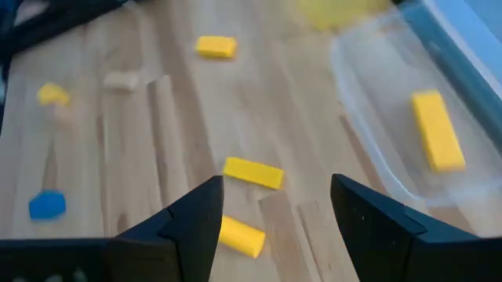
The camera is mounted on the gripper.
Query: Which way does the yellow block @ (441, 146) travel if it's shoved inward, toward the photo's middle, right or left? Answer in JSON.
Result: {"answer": "left"}
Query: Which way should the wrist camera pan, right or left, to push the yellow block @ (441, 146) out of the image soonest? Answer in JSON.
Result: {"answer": "left"}
